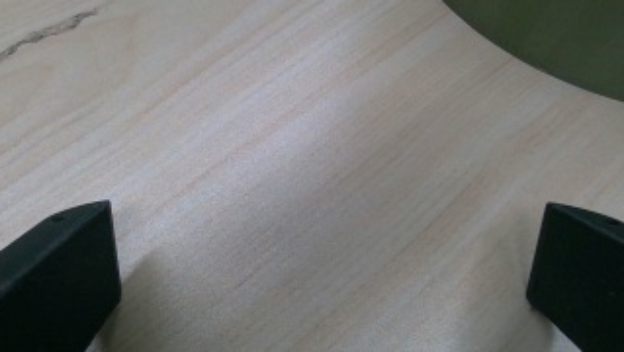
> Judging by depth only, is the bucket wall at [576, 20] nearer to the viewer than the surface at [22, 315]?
no
